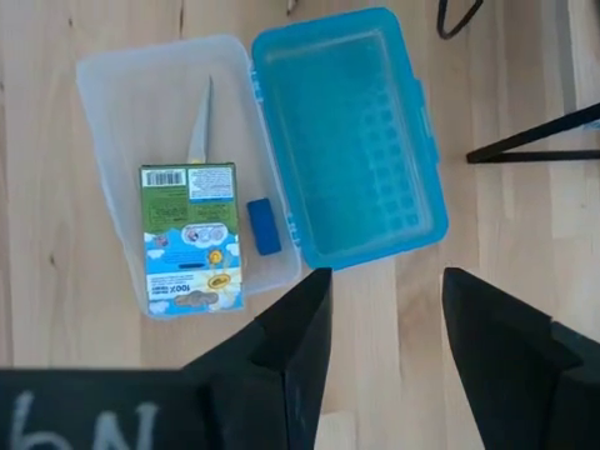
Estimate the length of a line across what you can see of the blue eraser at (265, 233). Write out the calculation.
Physical size ≈ 4.9 cm
Edge pixels: (257, 200), (271, 254)
Apparent size = √((271 − 257)² + (254 − 200)²) = 56 px
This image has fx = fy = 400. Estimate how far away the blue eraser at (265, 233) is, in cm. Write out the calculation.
Depth = focal length × physical size / apparent size = 400 × 4.9 / 56 = 35.0 cm
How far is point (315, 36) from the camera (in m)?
0.368
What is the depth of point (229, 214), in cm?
32.2
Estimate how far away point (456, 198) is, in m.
0.420
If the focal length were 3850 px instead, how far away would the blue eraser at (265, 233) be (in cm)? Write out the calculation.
Depth = focal length × physical size / apparent size = 3850 × 4.9 / 56 = 336.9 cm
